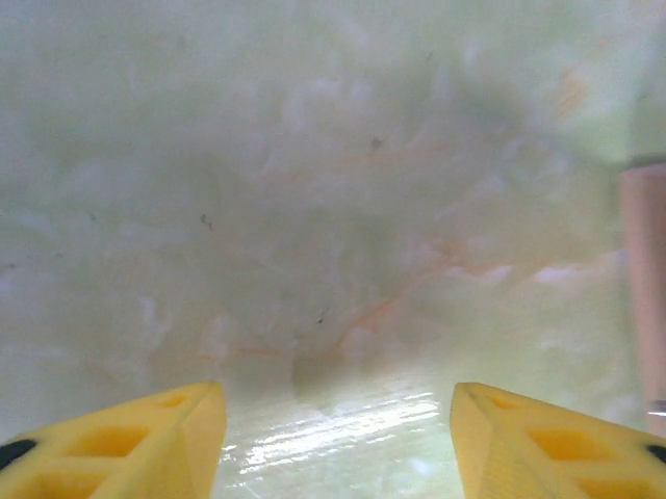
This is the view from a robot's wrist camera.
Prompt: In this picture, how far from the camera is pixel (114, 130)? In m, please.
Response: ~0.107 metres

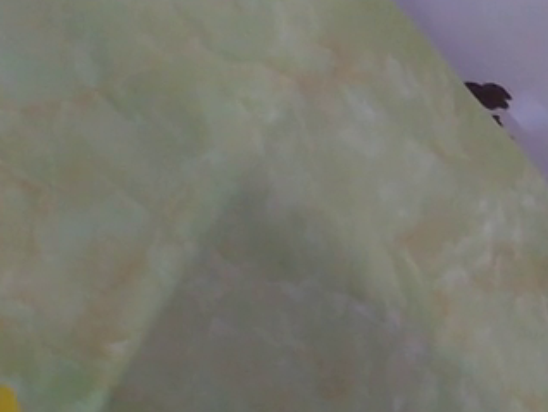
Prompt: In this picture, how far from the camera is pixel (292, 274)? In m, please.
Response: ~0.231 metres

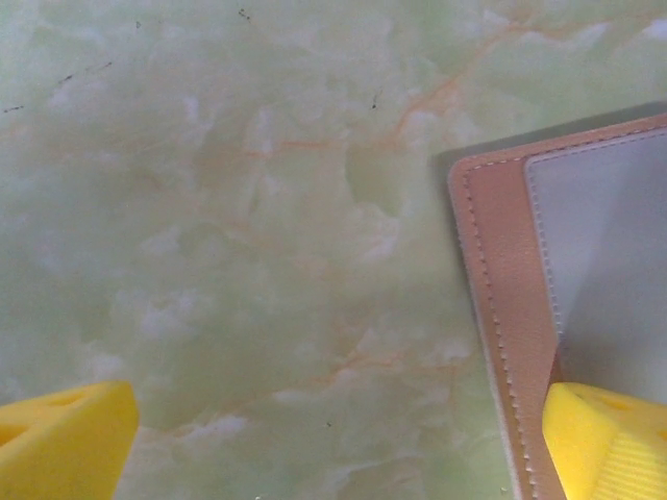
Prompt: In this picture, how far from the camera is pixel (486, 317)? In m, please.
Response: ~0.099 metres

